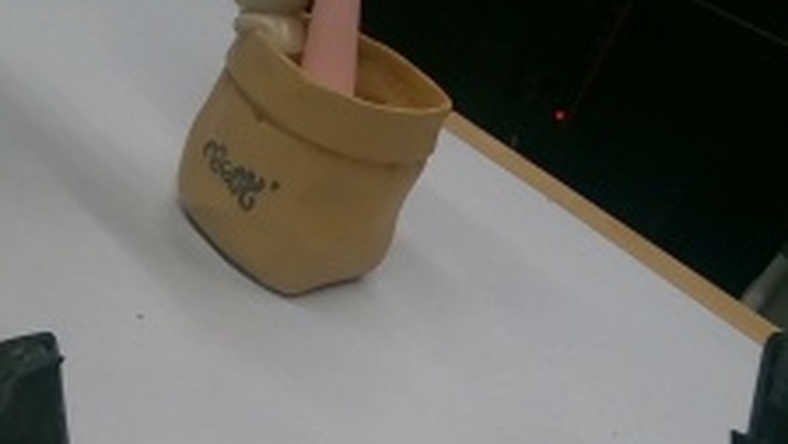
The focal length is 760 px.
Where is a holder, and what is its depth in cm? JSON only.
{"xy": [302, 155], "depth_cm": 24.3}
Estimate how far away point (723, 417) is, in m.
0.314
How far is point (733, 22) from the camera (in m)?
0.998
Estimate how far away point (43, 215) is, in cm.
26.1
